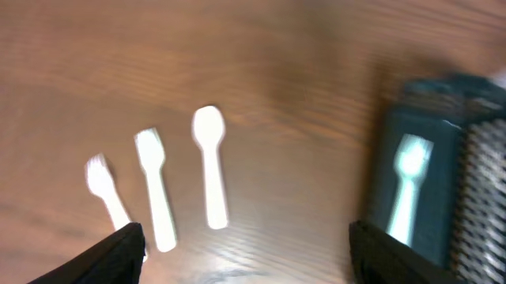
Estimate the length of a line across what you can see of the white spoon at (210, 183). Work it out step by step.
True size ≈ 16.4 cm
Edge pixels: (208, 106), (212, 228)
Apparent size = √((212 − 208)² + (228 − 106)²) = 122 px
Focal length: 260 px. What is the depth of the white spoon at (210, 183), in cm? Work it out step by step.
Depth = focal length × true size ÷ apparent size = 260 × 16.4 ÷ 122 = 35.0 cm
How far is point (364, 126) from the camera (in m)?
0.34
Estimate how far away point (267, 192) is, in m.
0.34
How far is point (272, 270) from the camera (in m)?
0.33
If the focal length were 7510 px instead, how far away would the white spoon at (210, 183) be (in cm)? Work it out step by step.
Depth = focal length × true size ÷ apparent size = 7510 × 16.4 ÷ 122 = 1009.5 cm
